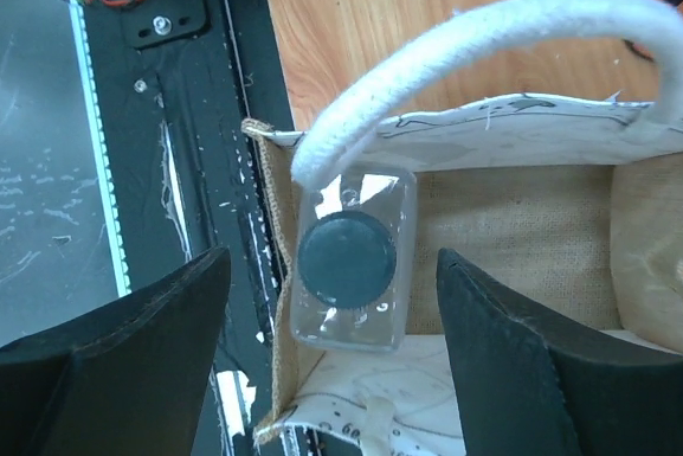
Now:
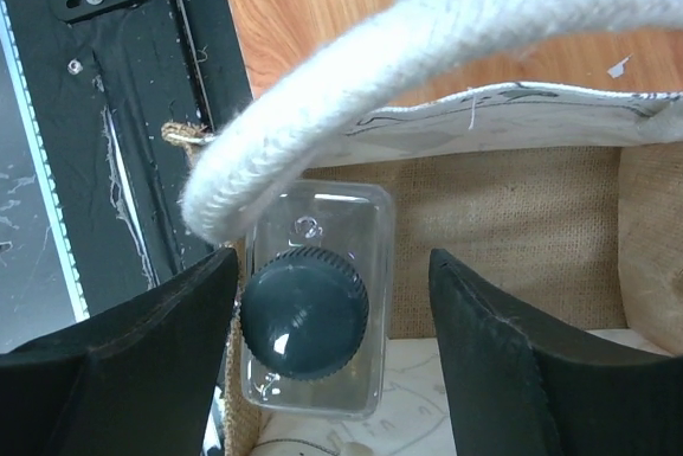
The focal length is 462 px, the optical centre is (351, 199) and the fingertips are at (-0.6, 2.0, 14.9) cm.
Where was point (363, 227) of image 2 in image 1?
[396, 198]
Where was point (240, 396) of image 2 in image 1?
[288, 336]
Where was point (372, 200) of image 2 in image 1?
[403, 179]
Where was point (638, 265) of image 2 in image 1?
[627, 262]
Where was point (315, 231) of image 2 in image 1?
[355, 201]
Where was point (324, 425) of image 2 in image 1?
[353, 386]
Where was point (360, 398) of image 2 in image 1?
[385, 335]
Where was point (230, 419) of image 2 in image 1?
[277, 362]
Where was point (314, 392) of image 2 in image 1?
[349, 326]
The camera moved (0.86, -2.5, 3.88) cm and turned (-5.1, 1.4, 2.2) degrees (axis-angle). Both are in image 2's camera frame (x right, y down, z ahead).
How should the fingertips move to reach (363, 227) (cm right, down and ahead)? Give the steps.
Match in image 1: (396, 198)
Lens distortion: small
Without the rotation = (396, 198) rotated by (5.1, -1.4, -2.2) degrees = (384, 155)
Disparity in y = 155 - 227 = -72 px
Pixels from centre = 155 - 199 = -44 px
Depth = (focal length * move down - pixels from centre * move ahead) / disparity = (462 * (-2.5) - (-44) * 3.88) / (-72) = (-1155 - (-170.72)) / (-72) = -984.28 / (-72) = 13.7 cm
Right of the camera = (x - centre x) * depth / focal length = (363 - 351) * 13.7 / 462 = 0.4 cm
Down from the camera = (y - centre y) * depth / focal length = (227 - 199) * 13.7 / 462 = 0.8 cm
From the fingertips = (right, down, depth) - fingertips = (0.4, 0.8, 13.7) - (-0.6, 2.0, 14.9) = (1.0, -1.2, -1.2) cm
Is that point where the fingertips would close? maybe
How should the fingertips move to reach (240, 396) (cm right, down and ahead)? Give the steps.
Match in image 1: (288, 336)
Lens distortion: small
Without the rotation = (288, 336) rotated by (5.1, -1.4, -2.2) degrees = (282, 295)
Disparity in y = 295 - 396 = -101 px
Pixels from centre = 295 - 199 = 96 px
Depth = (focal length * move down - pixels from centre * move ahead) / disparity = (462 * (-2.5) - 96 * 3.88) / (-101) = (-1155 - 372.48) / (-101) = -1527.48 / (-101) = 15.1 cm
Right of the camera = (x - centre x) * depth / focal length = (240 - 351) * 15.1 / 462 = -3.6 cm
Down from the camera = (y - centre y) * depth / focal length = (396 - 199) * 15.1 / 462 = 6.4 cm
From the fingertips = (right, down, depth) - fingertips = (-3.6, 6.4, 15.1) - (-0.6, 2.0, 14.9) = (-3.0, 4.4, 0.2) cm
Is that point where the fingertips would close? no
